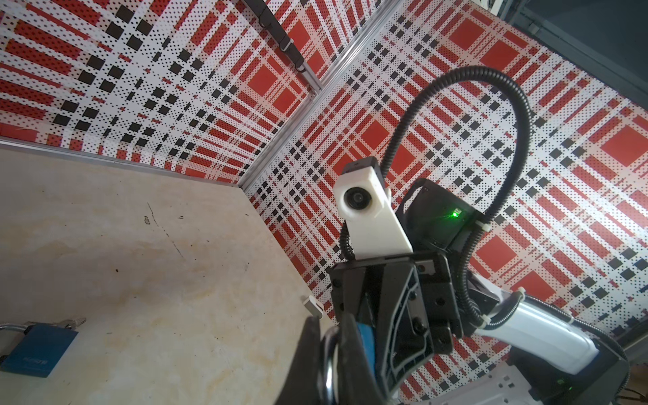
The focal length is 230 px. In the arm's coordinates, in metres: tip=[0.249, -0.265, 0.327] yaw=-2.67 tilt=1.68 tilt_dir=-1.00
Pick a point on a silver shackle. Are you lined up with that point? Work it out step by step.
Silver shackle: at (329, 350)
Going straight down, the gripper lands: below the picture
Error right in the picture ~ -0.006 m
Error up in the picture ~ -0.017 m (measured in the arm's xy plane; from this camera angle, the point appears above the landing spot)
Picture right, in the arm's axes = (cos(yaw), sin(yaw)) = (cos(-2.67), sin(-2.67)) = (-0.891, -0.454)
Picture up, in the arm's axes = (-sin(yaw), cos(yaw)) = (0.454, -0.891)
Move = error right * picture right + error up * picture up = -0.006 * (-0.891, -0.454) + (-0.017) * (0.454, -0.891) = (-0.002, 0.018) m
New position = tip + move = (0.249, -0.265) + (-0.002, 0.018) = (0.247, -0.247) m
Length of the move = sqrt((-0.002)**2 + 0.018**2) = 0.018 m
Lined up (within 0.02 m)? 0.018 < 0.02, so yes
